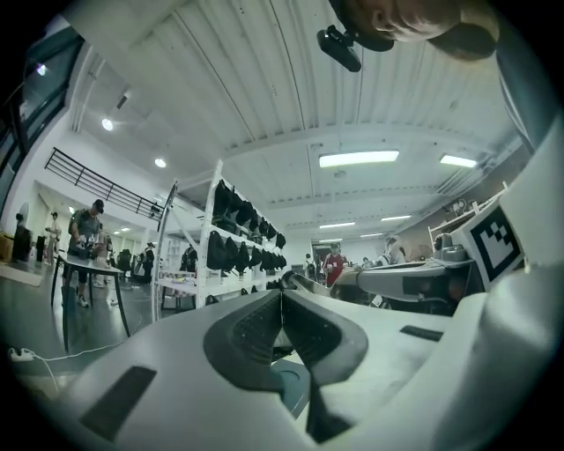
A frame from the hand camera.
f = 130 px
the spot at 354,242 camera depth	192.3 in
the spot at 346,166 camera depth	90.8 in
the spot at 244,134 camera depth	66.2 in
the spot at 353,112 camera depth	50.8 in
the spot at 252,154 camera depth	72.7 in
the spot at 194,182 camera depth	42.0 in
